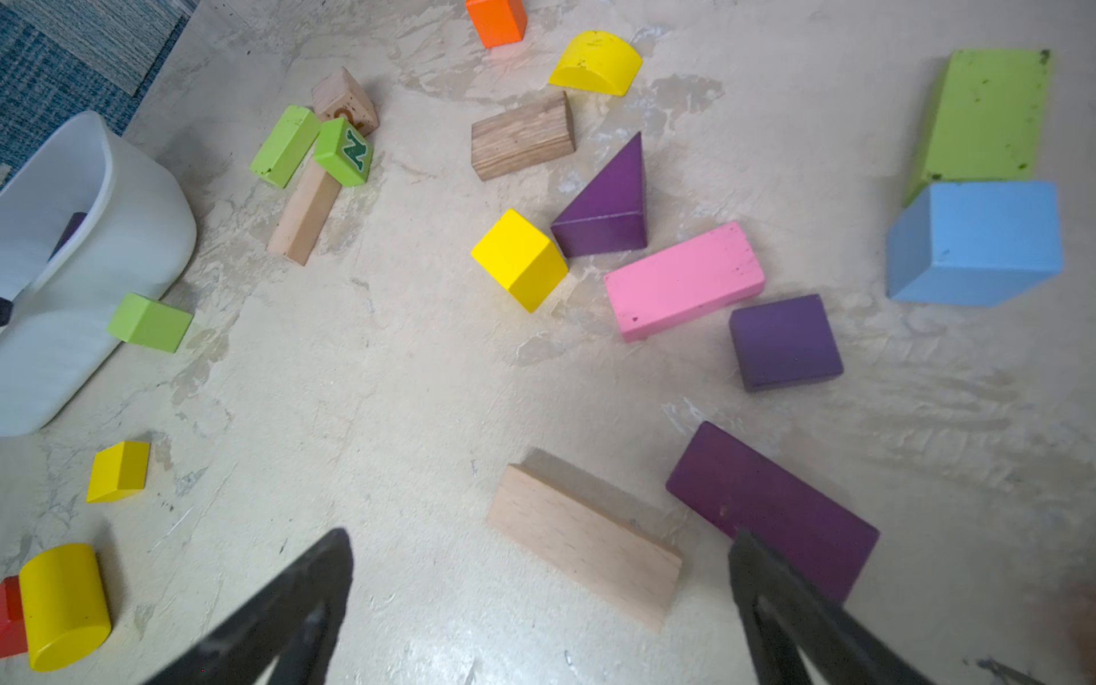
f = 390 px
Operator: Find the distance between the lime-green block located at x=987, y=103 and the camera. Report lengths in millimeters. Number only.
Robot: 147
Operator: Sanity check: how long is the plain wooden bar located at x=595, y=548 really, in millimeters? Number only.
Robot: 76
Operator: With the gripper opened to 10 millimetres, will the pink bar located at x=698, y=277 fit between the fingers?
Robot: No
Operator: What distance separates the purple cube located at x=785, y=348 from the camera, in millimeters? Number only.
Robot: 146
